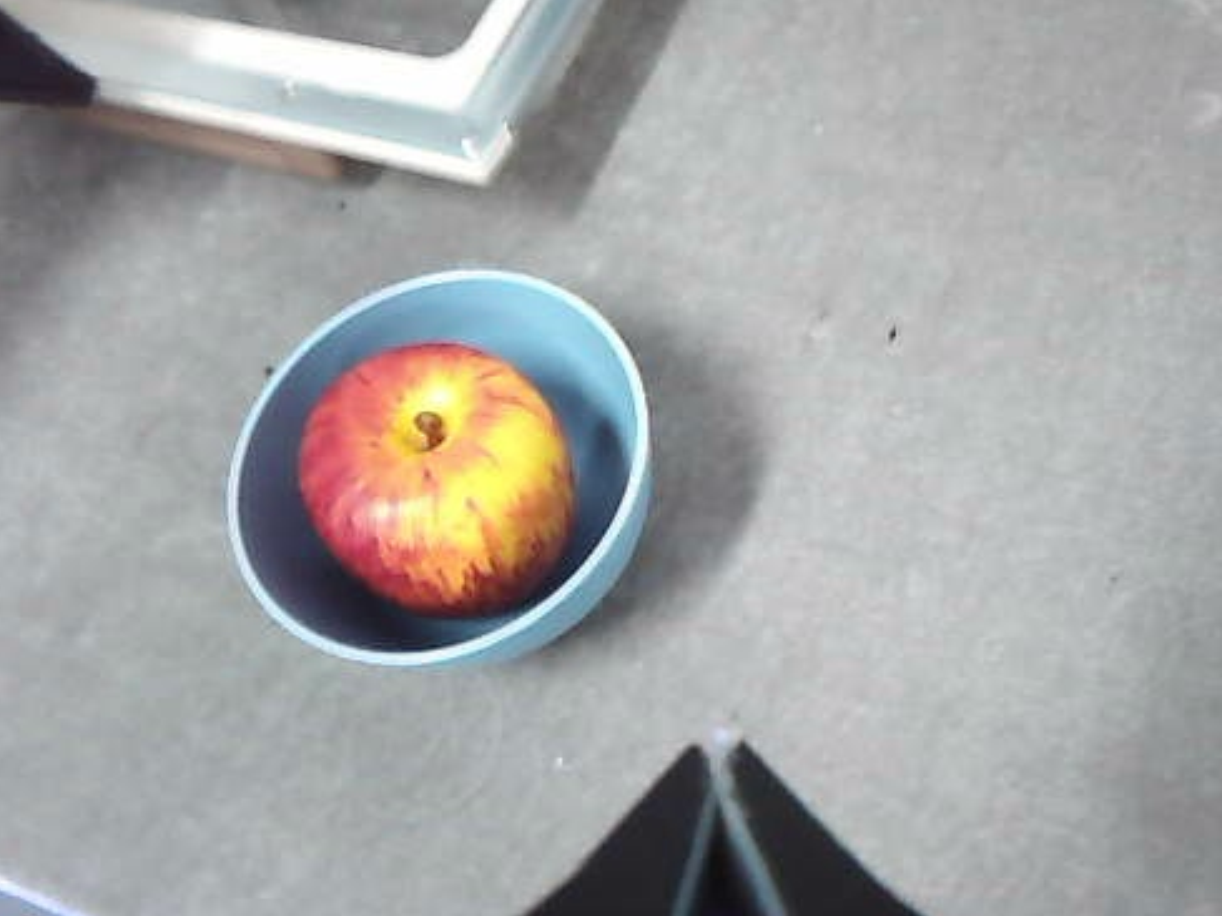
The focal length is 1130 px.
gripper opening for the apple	72 mm
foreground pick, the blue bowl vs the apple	The apple
